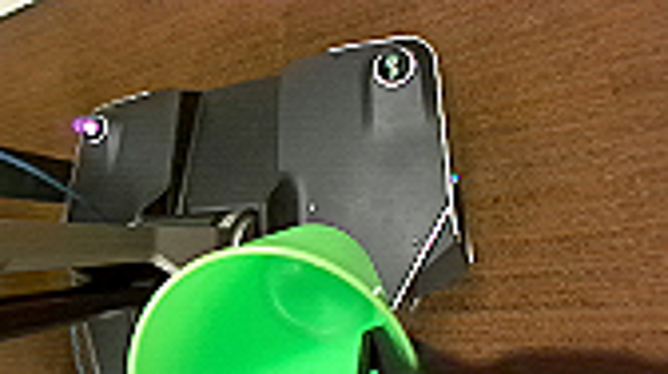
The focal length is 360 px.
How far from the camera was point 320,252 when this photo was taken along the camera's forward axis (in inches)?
4.74

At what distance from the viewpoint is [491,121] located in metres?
0.57

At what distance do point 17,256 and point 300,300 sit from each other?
20.7 cm

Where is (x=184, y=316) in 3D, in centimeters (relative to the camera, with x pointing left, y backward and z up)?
(5.5, -13.2, -4.8)

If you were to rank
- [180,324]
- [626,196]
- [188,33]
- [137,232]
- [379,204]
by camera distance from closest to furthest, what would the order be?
[180,324] < [137,232] < [379,204] < [626,196] < [188,33]

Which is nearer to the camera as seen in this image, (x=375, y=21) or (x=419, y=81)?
(x=419, y=81)

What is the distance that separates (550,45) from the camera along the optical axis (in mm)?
618

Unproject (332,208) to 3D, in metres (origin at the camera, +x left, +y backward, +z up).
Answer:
(0.001, -0.463, -0.028)

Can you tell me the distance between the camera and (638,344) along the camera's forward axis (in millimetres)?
546

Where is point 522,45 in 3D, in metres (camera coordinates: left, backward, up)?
(-0.325, -0.616, 0.243)

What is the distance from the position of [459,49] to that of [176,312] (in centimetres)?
62.1

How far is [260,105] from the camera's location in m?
0.59

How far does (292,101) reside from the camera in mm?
526

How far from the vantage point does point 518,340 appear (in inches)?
20.94

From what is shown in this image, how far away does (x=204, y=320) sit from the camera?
0.466 feet

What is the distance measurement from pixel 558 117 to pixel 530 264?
0.25 m

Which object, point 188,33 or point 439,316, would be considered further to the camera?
point 188,33

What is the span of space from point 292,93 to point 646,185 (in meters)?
0.58

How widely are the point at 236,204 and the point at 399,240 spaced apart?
0.25 m

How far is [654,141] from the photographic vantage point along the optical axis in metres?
0.58

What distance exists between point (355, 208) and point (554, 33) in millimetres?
495

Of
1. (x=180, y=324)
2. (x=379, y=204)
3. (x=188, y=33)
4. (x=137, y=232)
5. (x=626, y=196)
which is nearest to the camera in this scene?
(x=180, y=324)

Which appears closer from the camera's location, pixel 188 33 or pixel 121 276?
pixel 121 276
